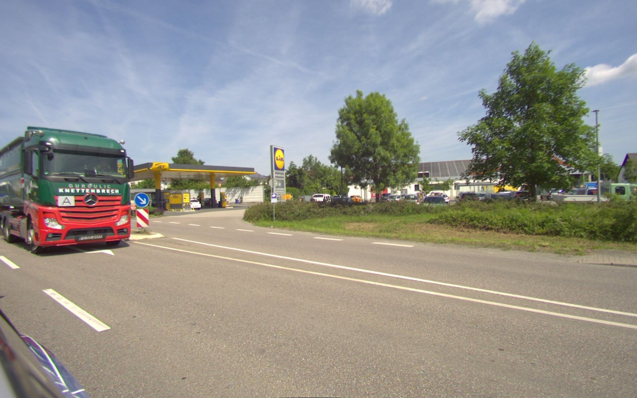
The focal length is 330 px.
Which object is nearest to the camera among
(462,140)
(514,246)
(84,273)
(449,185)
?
(84,273)

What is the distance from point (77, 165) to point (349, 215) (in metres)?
13.6

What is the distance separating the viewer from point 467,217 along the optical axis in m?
15.1

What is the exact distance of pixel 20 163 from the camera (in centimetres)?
1095

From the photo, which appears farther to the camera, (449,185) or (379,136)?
(449,185)

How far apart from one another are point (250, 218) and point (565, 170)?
758 inches

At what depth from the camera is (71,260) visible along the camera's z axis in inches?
346

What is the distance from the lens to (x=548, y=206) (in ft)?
56.1

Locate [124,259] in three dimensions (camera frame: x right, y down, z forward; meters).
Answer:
(-5.10, 1.61, 8.93)

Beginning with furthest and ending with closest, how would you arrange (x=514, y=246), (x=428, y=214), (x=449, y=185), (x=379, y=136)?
(x=449, y=185) → (x=379, y=136) → (x=428, y=214) → (x=514, y=246)

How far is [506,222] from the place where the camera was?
13.9 m

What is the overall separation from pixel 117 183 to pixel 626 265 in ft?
46.9

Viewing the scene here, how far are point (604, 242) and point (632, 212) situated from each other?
1.48 metres

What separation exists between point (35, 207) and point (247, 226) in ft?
39.5

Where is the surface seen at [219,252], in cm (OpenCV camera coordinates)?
(-276, 157, 976)

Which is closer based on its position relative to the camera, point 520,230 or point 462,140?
point 520,230

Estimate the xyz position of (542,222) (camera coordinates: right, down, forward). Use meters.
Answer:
(8.94, 0.93, 12.91)

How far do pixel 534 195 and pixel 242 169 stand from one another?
3952 centimetres

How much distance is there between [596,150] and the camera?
61.3ft

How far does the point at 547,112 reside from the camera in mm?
17269

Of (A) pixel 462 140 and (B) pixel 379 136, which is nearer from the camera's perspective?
(B) pixel 379 136

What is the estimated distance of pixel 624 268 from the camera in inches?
260

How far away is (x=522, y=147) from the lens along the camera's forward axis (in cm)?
1887
